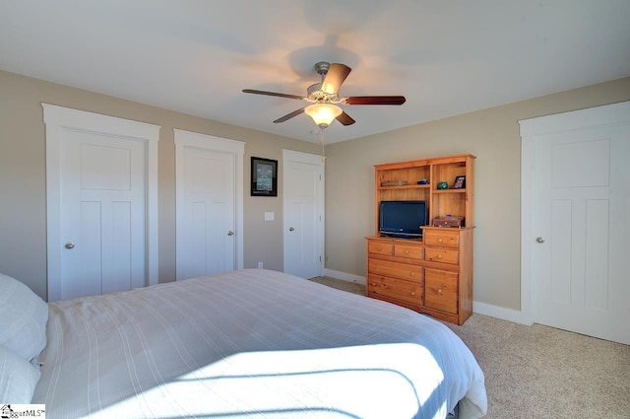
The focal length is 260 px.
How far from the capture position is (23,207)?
7.76ft

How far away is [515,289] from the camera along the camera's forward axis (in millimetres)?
3004

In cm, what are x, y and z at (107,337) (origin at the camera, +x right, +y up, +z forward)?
(-94, -58, 121)

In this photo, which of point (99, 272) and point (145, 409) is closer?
point (145, 409)

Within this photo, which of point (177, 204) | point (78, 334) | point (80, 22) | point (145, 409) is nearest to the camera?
point (145, 409)

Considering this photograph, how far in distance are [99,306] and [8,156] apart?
185 centimetres

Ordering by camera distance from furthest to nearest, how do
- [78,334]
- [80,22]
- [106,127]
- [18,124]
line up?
1. [106,127]
2. [18,124]
3. [80,22]
4. [78,334]

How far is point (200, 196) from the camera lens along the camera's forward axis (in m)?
3.51

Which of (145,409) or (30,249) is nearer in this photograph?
(145,409)

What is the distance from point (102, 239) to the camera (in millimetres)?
2811

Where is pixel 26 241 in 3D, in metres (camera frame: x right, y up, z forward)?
(-2.60, -0.28, 2.38)

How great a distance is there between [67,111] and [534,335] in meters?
5.08

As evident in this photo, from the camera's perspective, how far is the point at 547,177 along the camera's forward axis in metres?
2.85

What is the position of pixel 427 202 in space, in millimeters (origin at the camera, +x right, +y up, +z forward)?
(1542, 94, 3621)

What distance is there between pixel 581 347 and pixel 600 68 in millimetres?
2471

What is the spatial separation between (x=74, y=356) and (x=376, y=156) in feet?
13.2

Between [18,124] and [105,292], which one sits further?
[105,292]

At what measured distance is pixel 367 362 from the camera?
1026 mm

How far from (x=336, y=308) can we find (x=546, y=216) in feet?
9.12

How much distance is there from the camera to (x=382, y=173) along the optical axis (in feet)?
13.4

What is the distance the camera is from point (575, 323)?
8.87 ft

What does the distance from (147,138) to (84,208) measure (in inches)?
38.3

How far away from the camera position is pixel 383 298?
355cm
